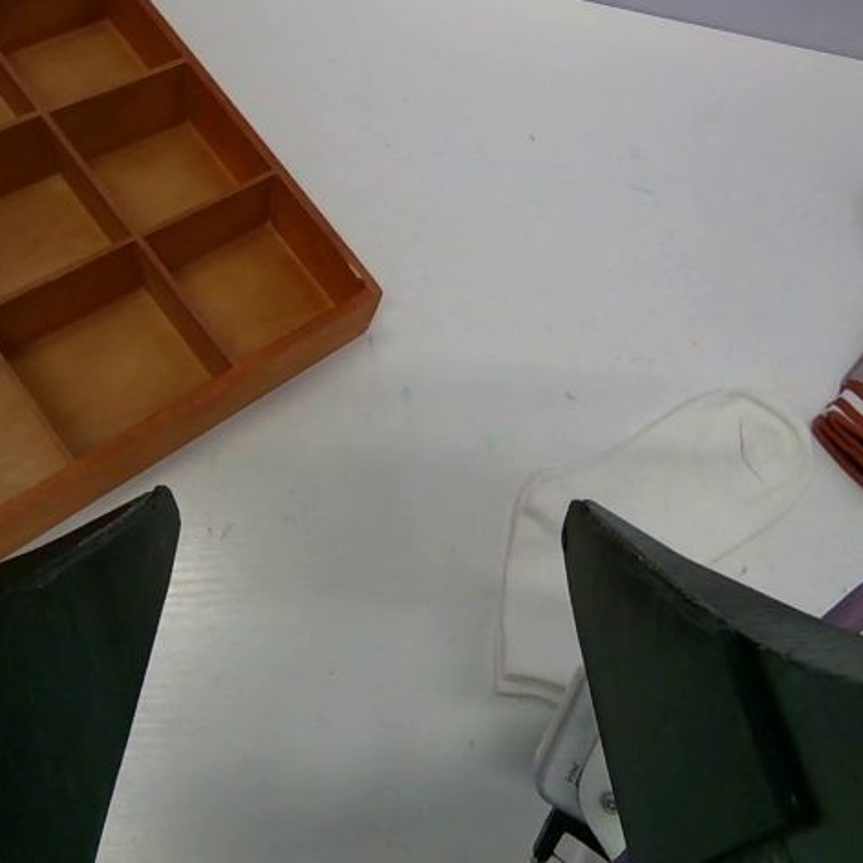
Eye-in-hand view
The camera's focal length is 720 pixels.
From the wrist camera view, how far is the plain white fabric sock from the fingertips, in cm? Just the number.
36.6
